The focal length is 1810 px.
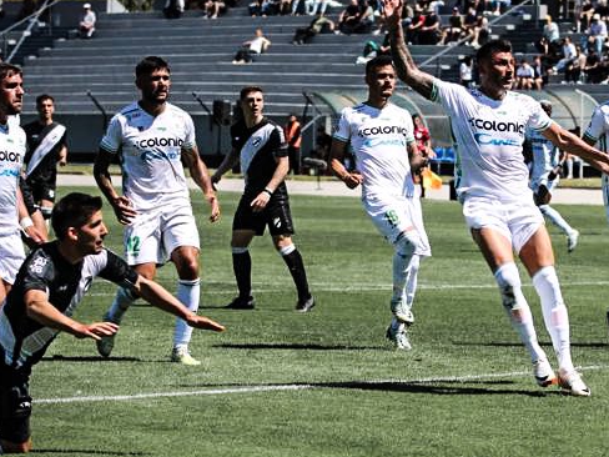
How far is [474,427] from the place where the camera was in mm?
10089

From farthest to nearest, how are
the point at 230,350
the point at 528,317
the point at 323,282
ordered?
the point at 323,282 > the point at 230,350 > the point at 528,317

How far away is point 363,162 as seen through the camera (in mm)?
15216

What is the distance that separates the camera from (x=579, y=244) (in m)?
26.8

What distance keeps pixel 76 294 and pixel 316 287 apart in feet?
33.6

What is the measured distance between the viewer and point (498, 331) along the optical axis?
49.9ft

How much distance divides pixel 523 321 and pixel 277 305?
629cm

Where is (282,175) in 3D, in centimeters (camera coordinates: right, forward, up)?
(-20, 1678, 49)

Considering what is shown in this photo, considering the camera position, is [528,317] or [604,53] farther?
[604,53]

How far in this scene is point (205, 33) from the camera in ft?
217

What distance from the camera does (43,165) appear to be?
16.9m

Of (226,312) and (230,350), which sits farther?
(226,312)

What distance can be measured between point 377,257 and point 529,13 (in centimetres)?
3832

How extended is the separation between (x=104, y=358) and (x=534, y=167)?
12.4 meters

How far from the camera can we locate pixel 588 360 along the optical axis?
13.3 m

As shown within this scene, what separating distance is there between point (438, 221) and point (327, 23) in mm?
31316

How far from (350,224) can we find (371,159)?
15829 millimetres

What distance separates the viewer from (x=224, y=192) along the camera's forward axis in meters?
42.0

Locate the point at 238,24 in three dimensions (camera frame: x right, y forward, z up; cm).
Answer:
(-234, 6550, 732)

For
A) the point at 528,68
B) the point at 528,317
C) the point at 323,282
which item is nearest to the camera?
the point at 528,317

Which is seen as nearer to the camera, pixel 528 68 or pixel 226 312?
pixel 226 312

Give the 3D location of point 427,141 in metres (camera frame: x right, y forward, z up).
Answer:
(2.30, 33.80, 1.62)

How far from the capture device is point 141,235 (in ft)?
43.6
